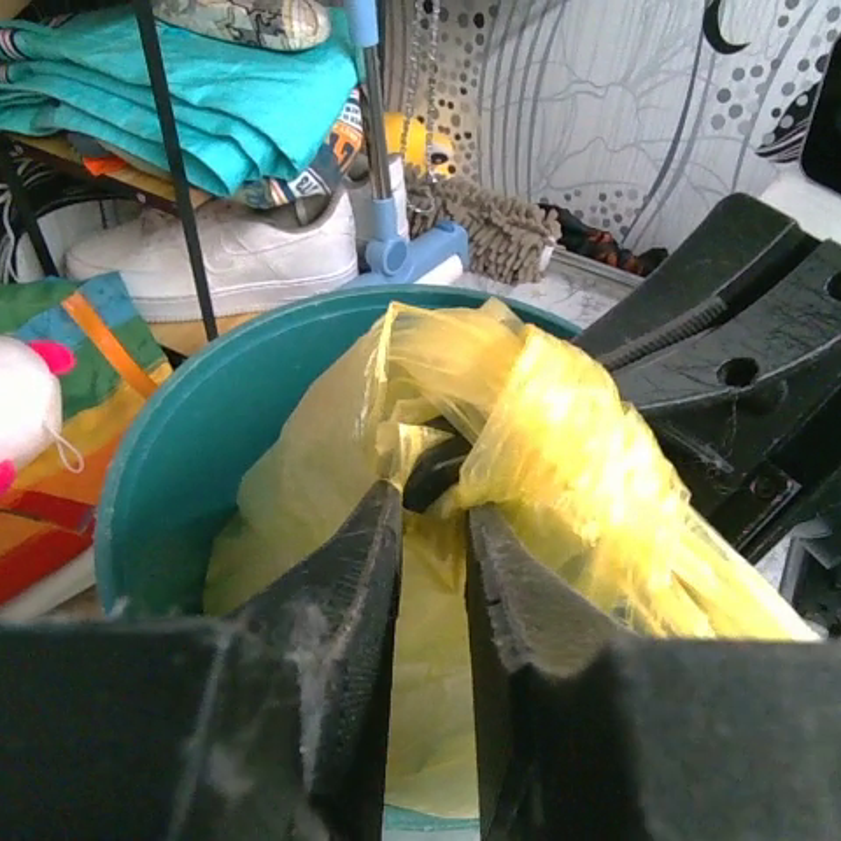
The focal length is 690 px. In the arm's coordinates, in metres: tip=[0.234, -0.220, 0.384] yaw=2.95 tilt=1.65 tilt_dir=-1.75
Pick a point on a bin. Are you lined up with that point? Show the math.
Bin: pixel (170, 475)
Spot straight below the gripper: (433, 503)
Gap right in the picture: about -0.095 m
Gap up in the picture: about 0.073 m
Picture right, in the arm's axes = (cos(yaw), sin(yaw)) = (cos(2.95), sin(2.95)) = (-0.982, 0.190)
Picture up, in the arm's axes = (-sin(yaw), cos(yaw)) = (-0.190, -0.982)
Move = gap right * picture right + gap up * picture up = -0.095 * (-0.982, 0.190) + 0.073 * (-0.190, -0.982) = (0.079, -0.090) m
Target = tip + move = (0.234, -0.220) + (0.079, -0.090) = (0.313, -0.310) m
Length of the move = sqrt(0.079^2 + (-0.090)^2) = 0.120 m
Lined up (within 0.02 m)? 0.120 >= 0.02, so no
